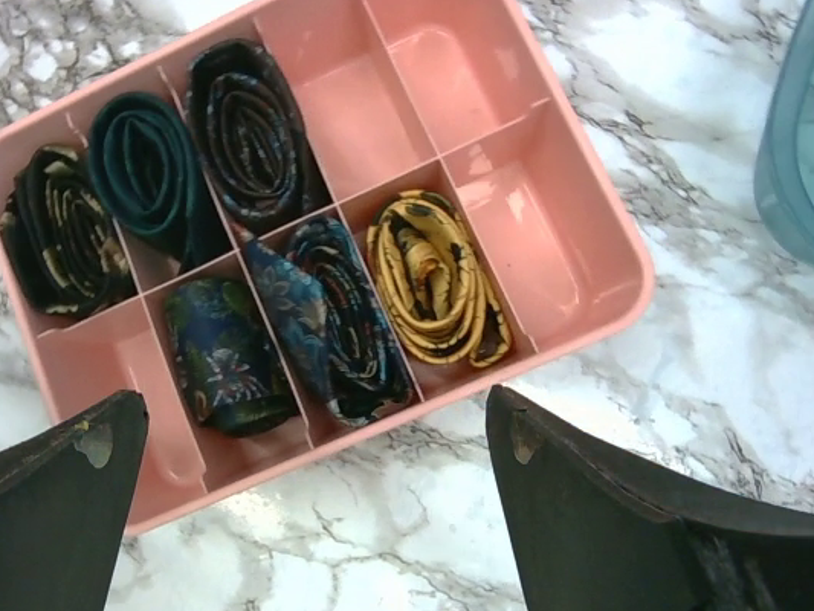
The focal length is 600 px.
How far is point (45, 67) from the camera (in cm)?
43.3
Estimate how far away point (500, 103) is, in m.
0.36
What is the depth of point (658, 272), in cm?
35.5
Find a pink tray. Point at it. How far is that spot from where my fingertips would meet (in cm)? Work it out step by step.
Where the fingertips would meet: pixel (312, 405), depth ≈ 14.9 cm
Pink tray: pixel (426, 86), depth ≈ 38.5 cm
Ahead = object depth - fingertip depth = 38.5 - 14.9 = 23.6 cm
Right of the fingertips ≈ 6.4 cm
Down from the fingertips ≈ -17.4 cm
Total distance = √(ahead² + right² + down²) = √(23.6² + 6.4² + (-17.4)²) = 30.0 cm
